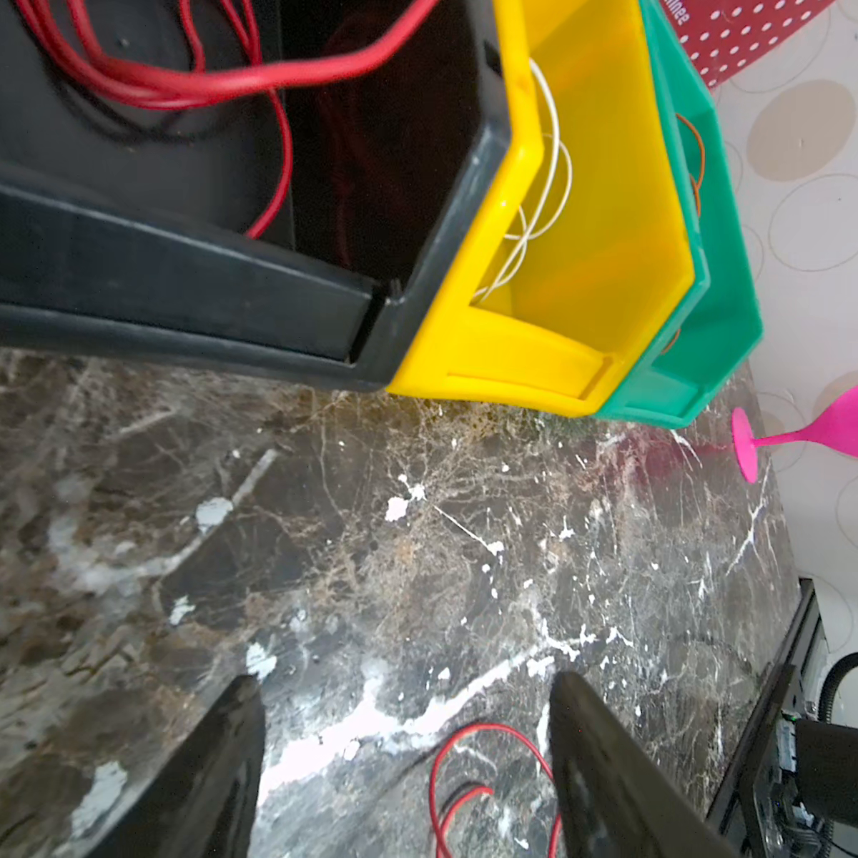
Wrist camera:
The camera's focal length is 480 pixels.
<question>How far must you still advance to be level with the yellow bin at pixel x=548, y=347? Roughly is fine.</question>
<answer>approximately 10cm</answer>
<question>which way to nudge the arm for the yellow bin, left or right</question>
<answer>right</answer>
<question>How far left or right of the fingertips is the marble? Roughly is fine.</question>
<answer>left 8cm</answer>
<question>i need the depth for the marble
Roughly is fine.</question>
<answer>approximately 10cm</answer>
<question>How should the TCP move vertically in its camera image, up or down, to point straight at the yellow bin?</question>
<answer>up</answer>
